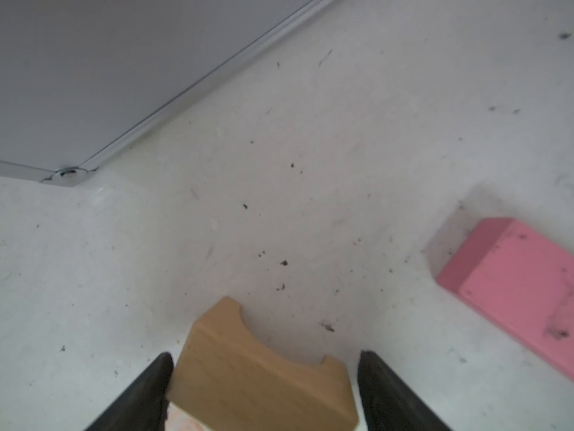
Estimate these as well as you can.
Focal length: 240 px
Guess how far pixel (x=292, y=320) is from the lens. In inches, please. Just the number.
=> 4.1
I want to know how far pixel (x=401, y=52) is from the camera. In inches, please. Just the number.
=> 4.0
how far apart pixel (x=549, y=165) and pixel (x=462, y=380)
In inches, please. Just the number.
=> 3.2
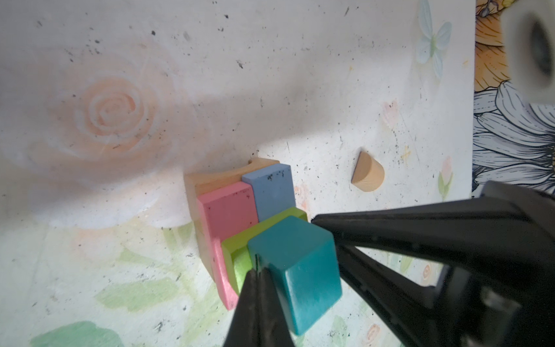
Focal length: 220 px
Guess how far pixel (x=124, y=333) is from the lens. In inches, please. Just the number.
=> 5.3
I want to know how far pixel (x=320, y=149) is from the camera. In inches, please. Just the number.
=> 8.5
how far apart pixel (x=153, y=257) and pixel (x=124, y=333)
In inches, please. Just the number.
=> 1.8
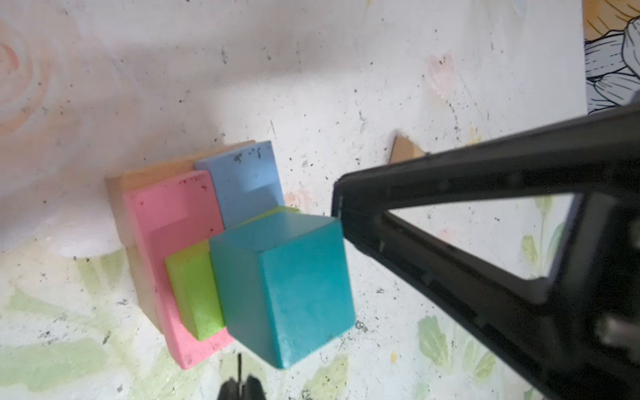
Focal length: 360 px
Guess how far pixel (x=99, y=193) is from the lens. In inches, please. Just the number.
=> 5.3
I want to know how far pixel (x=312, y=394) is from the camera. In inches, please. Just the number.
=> 8.8
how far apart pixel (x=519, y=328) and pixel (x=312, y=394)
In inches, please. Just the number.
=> 6.0
